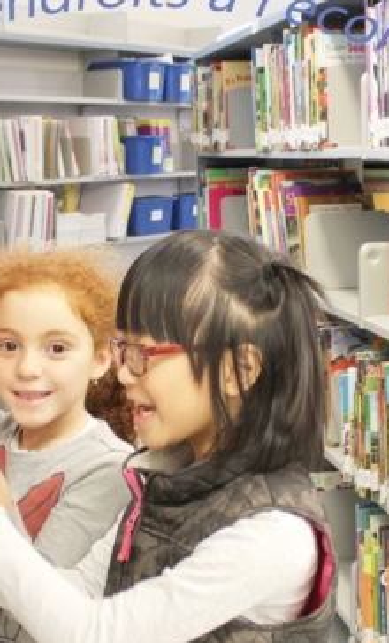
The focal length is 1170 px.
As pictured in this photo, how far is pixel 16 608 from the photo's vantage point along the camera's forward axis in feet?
3.62

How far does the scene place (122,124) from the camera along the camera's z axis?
23.3ft

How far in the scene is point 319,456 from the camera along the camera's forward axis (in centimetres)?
132

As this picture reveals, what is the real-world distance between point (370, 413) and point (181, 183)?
5.36 meters

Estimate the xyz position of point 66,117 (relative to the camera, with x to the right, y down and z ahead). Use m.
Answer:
(-0.75, -1.18, 6.88)

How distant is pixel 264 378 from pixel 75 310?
33 centimetres

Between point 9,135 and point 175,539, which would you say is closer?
point 175,539

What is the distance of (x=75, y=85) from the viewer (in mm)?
7170

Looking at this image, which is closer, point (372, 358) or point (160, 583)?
point (160, 583)

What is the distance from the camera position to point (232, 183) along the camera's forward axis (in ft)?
15.6

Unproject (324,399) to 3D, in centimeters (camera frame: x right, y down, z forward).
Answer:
(14, 9, 130)

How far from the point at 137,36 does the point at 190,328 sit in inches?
269

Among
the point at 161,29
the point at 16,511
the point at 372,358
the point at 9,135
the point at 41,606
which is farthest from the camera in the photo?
the point at 161,29

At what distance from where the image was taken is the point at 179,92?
754cm

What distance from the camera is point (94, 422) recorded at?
157 cm

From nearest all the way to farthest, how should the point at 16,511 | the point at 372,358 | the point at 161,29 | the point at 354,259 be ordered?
the point at 16,511 → the point at 372,358 → the point at 354,259 → the point at 161,29

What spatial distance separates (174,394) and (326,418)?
20cm

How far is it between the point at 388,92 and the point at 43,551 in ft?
5.36

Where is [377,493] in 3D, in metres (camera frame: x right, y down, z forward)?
(0.44, 0.42, 2.83)

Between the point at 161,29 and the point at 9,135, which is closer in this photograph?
the point at 9,135

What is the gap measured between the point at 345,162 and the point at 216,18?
517 cm

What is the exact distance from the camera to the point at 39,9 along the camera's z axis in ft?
24.5

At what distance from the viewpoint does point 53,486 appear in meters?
1.49
